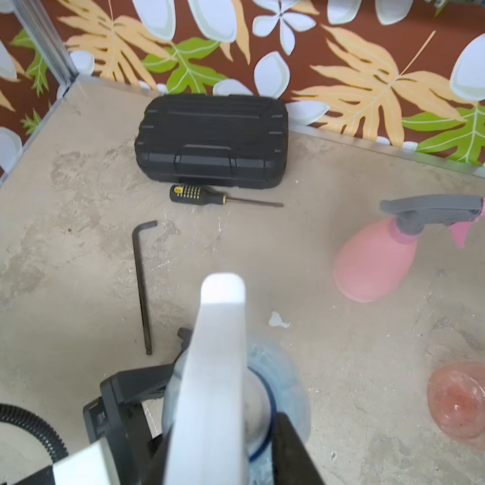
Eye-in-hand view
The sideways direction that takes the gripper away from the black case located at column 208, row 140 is right.
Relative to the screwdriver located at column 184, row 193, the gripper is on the right.
